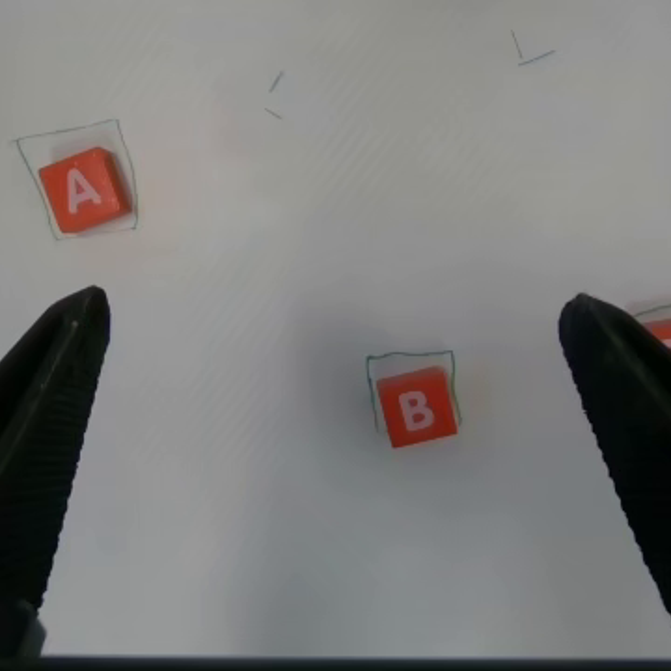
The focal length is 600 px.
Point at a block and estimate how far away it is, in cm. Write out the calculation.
Location: (412, 392)
Endpoints: (409, 374), (426, 440)
Span in the image = sqrt((426 - 409)^2 + (440 - 374)^2) = 68 px
Actual span: about 3.1 cm
Distance = focal length * actual span / span in the image = 600 * 3.1 / 68 = 27.4 cm
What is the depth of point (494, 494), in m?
0.28
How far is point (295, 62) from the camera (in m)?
0.26
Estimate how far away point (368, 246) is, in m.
0.27
